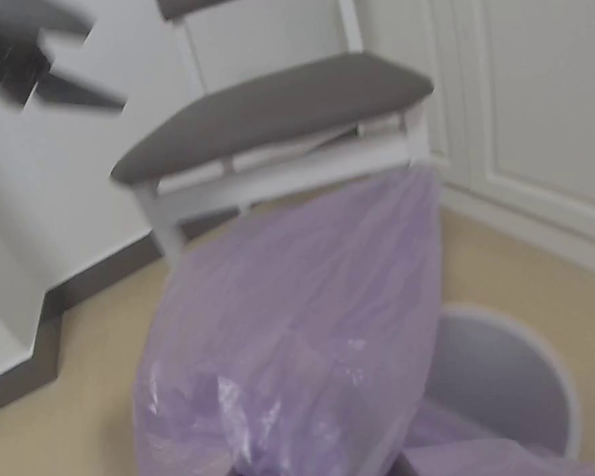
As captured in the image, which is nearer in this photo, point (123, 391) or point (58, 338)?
point (123, 391)

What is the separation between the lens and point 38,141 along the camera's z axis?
771 mm

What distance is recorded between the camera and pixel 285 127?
0.344 meters

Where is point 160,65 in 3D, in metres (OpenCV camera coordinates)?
(-0.380, -0.464, 0.849)

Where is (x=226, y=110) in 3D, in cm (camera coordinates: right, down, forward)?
(-9.7, -17.0, 44.8)

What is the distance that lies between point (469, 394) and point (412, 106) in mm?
349

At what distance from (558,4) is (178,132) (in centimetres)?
56.6

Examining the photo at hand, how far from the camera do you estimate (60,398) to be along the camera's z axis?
2.270ft

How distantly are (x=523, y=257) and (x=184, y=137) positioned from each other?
678 millimetres

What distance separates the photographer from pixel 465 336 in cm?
34.0

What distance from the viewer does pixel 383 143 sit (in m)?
0.378

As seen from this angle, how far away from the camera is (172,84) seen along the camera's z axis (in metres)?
0.887

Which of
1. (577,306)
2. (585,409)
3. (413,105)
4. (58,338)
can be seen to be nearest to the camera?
(413,105)

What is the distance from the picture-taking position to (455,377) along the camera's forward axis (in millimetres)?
380

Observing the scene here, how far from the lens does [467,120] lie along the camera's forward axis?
63.8 cm

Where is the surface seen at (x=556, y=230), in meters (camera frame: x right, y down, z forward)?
(0.508, -0.006, 0.581)

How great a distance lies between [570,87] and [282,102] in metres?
0.447

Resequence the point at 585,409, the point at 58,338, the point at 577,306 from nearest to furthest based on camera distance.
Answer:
the point at 585,409 < the point at 577,306 < the point at 58,338

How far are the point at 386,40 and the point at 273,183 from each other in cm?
54.2

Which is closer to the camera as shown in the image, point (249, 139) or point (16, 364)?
point (249, 139)

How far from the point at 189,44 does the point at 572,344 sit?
0.893 metres

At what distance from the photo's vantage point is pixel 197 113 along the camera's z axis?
1.628 feet
